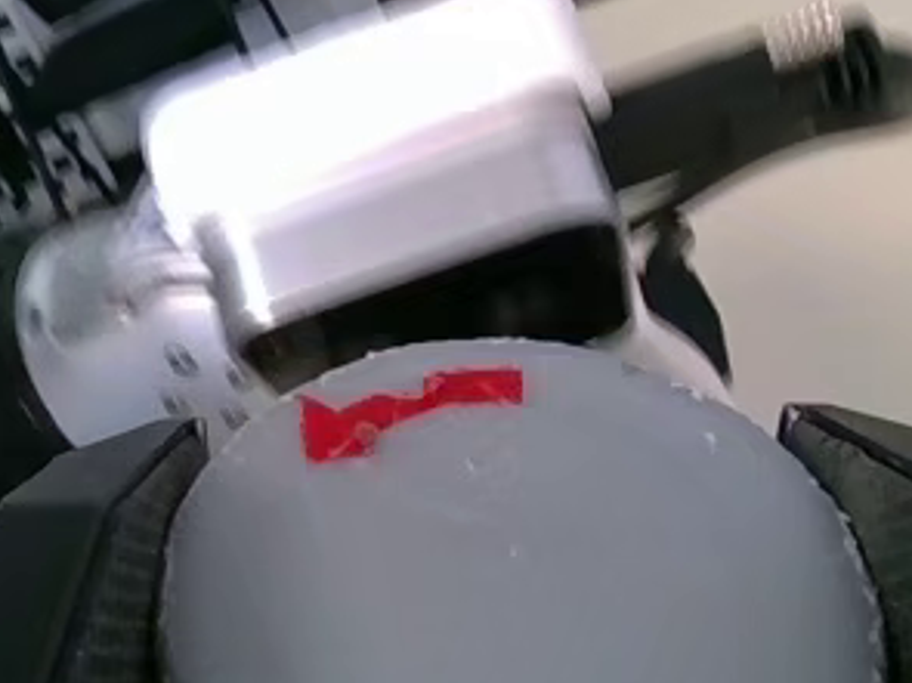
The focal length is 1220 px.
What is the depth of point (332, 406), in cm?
9.5
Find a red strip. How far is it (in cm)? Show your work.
Location: (344, 434)
Endpoints: (304, 434), (525, 390)
Apparent size = √((525 - 304)² + (434 - 390)²) = 225 px
Actual size ≈ 1.8 cm
Distance from the camera = focal length × actual size / apparent size = 1220 × 1.8 / 225 = 9.8 cm
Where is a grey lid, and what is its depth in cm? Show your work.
Location: (530, 669)
Endpoints: (168, 669), (879, 669)
Apparent size = 879 - 168 = 711 px
Actual size ≈ 4.6 cm
Distance from the camera = focal length × actual size / apparent size = 1220 × 4.6 / 711 = 7.9 cm
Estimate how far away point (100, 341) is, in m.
0.241
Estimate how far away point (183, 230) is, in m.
0.122
